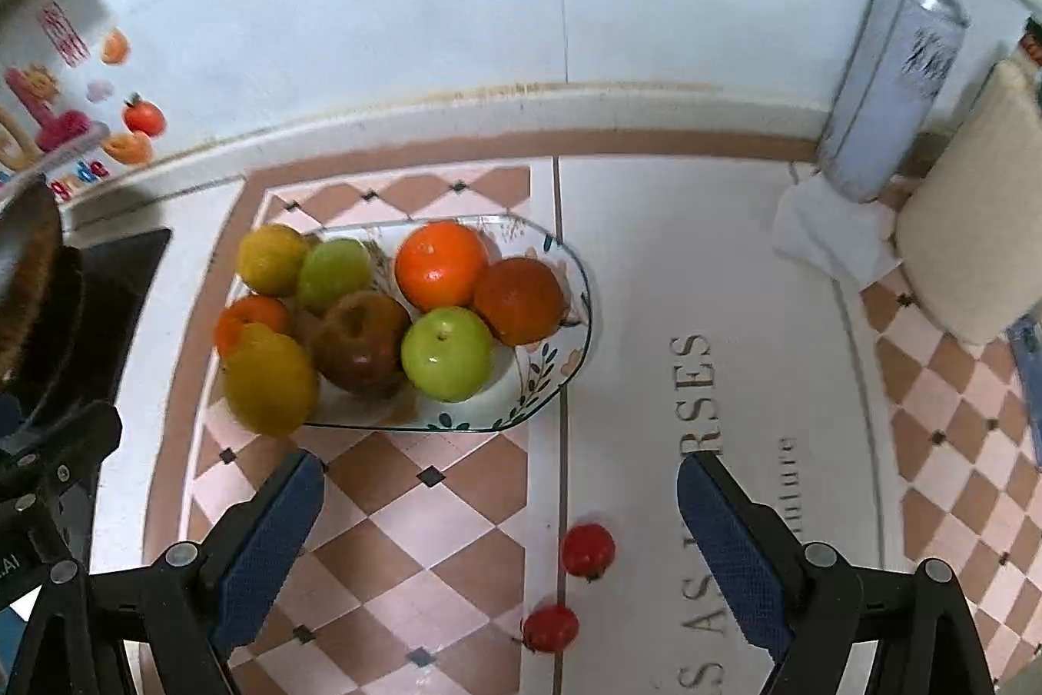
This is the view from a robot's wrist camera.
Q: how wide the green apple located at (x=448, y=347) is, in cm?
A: About 5.3 centimetres.
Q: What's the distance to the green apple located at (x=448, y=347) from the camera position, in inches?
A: About 10.0 inches.
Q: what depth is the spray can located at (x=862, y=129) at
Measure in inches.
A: About 11.1 inches.
